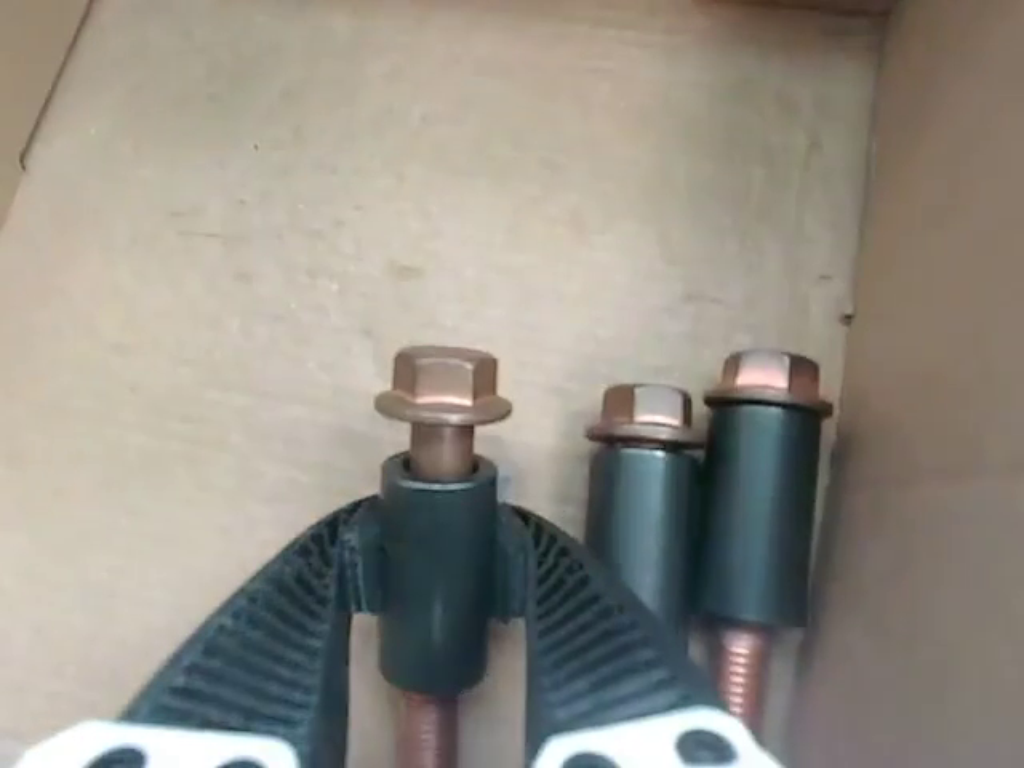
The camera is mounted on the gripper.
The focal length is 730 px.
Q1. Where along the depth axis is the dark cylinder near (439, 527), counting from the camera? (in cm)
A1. The camera is 10.9 cm from the dark cylinder near (439, 527).

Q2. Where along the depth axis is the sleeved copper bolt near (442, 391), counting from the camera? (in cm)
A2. The camera is 10.8 cm from the sleeved copper bolt near (442, 391).

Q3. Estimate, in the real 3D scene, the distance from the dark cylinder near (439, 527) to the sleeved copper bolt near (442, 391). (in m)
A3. I get 0.020 m.

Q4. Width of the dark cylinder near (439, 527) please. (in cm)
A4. I'd put it at 1.7 cm.

